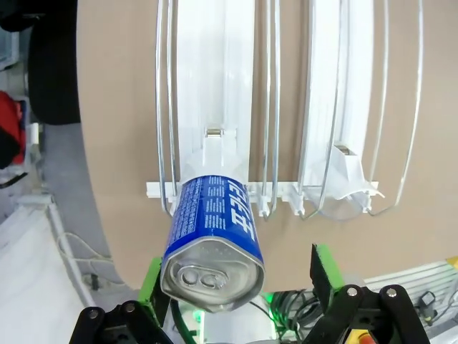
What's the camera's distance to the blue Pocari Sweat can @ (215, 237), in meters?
around 0.115m
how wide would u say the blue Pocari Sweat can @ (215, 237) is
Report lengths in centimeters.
around 4.9cm
